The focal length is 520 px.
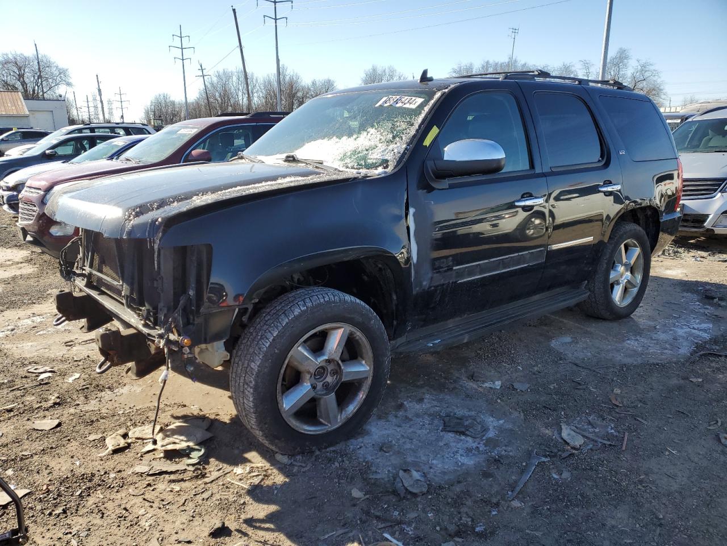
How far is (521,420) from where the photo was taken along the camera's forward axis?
3221 millimetres

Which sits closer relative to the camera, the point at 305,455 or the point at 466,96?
the point at 305,455

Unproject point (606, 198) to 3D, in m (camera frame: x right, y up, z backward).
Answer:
(1.95, 0.60, -4.20)

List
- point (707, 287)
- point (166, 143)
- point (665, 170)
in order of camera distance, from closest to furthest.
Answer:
point (665, 170) < point (707, 287) < point (166, 143)

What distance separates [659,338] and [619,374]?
1.00 meters

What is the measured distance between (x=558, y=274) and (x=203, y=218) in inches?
111

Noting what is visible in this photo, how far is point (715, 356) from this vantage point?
418 centimetres

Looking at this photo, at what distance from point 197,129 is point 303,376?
17.9 ft

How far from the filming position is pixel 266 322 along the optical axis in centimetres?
257

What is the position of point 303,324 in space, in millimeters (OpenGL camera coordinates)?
(-296, -254, -2584)

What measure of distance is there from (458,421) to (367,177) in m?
1.57

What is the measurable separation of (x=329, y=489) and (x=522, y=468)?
3.34 ft

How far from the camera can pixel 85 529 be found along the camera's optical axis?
2.32 m

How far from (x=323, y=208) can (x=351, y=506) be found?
4.76 feet

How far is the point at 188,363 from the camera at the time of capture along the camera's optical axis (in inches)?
102

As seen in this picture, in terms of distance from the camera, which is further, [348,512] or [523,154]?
[523,154]

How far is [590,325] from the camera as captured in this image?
4855mm

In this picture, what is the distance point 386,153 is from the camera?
10.1 ft

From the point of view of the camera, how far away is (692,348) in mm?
4352

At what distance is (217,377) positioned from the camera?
3.49 metres

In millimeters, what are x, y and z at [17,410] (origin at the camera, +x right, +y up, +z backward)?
(-2173, -861, -3279)

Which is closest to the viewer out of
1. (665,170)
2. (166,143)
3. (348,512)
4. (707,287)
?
(348,512)

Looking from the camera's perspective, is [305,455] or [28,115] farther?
[28,115]
